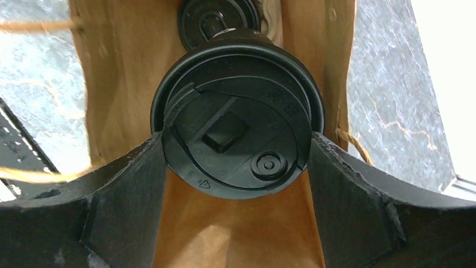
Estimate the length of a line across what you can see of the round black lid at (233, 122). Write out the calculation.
Real size ≈ 7.9 cm
Endpoints: (190, 184), (284, 52)
Apparent size = sqrt((284 - 190)^2 + (184 - 52)^2) = 162 px
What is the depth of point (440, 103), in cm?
69.5
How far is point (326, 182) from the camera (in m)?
0.108
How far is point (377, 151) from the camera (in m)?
0.622
